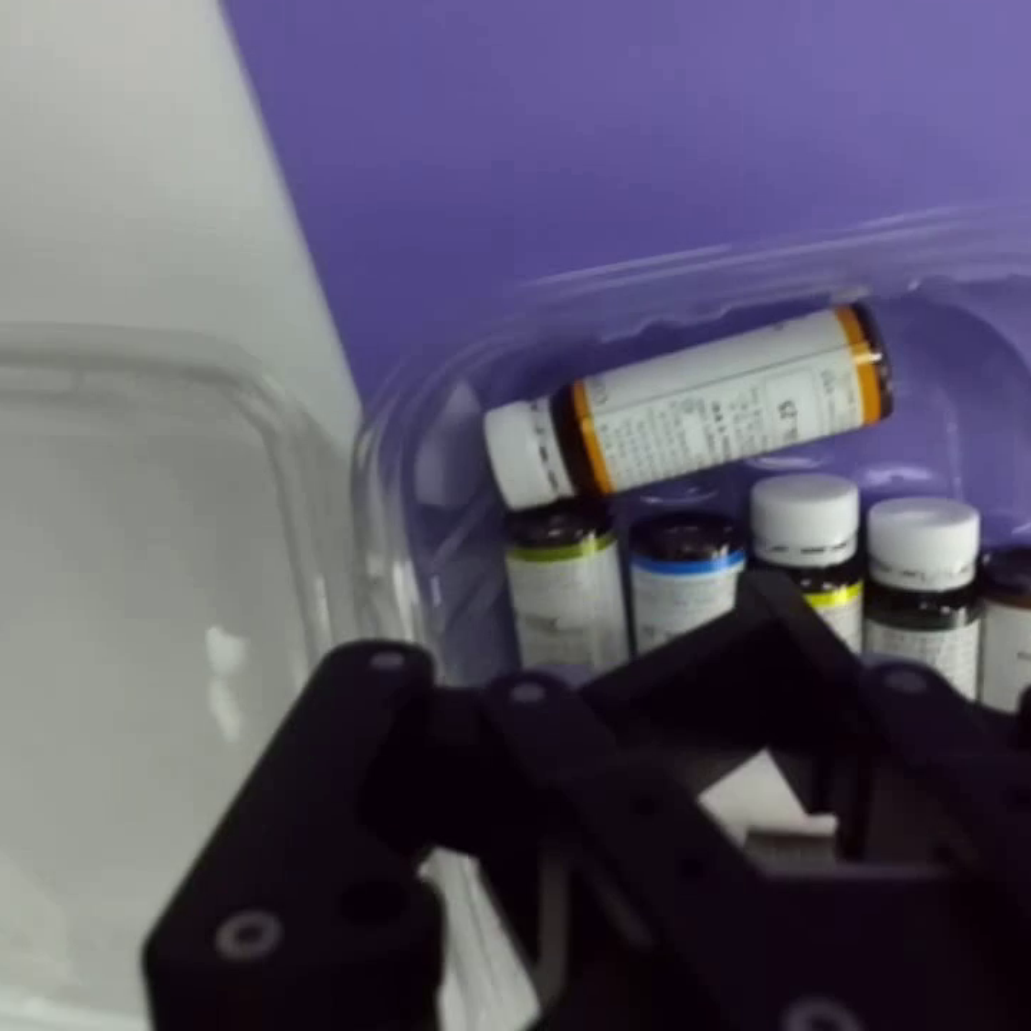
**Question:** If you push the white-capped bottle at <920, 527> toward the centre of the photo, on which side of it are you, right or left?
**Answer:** Right.

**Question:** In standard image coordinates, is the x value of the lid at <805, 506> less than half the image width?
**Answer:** No.

